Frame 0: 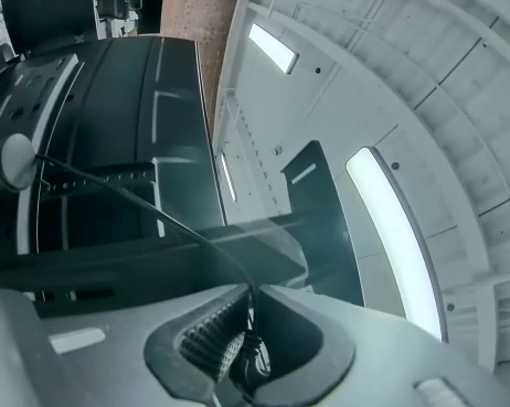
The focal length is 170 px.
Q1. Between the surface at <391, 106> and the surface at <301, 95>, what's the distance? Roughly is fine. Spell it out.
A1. Nine hundred ninety-one millimetres

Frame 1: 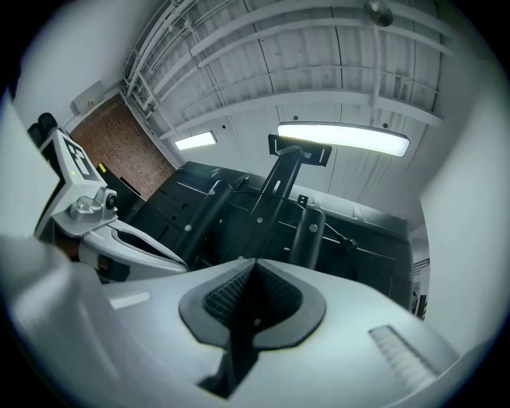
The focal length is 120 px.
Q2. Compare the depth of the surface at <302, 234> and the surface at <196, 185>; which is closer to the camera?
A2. The surface at <302, 234>

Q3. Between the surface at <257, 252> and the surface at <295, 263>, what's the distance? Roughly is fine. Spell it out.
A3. Seventy-seven millimetres

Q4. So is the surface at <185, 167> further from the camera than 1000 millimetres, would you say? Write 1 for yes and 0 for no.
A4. 0

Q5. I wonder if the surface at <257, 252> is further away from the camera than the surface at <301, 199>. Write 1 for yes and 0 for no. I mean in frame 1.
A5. 0

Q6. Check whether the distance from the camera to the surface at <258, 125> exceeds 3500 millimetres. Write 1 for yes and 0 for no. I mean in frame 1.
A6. 0

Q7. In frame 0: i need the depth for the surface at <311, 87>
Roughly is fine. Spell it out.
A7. One thousand three hundred forty-one millimetres

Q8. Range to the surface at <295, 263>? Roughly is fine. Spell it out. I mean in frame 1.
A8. One hundred sixty-six millimetres

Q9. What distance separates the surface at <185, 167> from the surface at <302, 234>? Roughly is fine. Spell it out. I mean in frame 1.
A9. Six hundred seventy-eight millimetres

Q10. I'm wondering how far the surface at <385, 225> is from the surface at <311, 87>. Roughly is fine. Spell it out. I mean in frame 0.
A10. One thousand three hundred eighty-five millimetres

